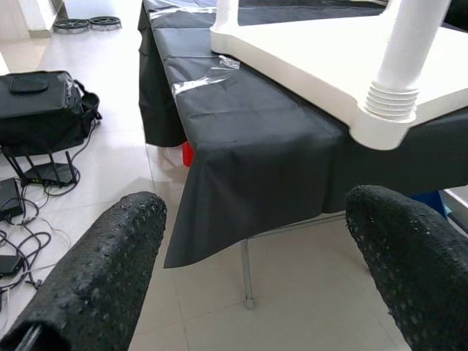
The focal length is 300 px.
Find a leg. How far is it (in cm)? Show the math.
Pixel: (409, 55)
Edge pixels: (385, 48), (424, 61)
Span in pixels = sqrt((424 - 385)**2 + (61 - 48)**2) = 41 px
Actual span ~ 3.5 cm
Distance from the camera = focal length * actual span / span in pixels = 300 * 3.5 / 41 = 25.6 cm
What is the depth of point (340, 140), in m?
0.314
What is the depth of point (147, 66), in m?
1.010
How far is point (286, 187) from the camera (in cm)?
31.8
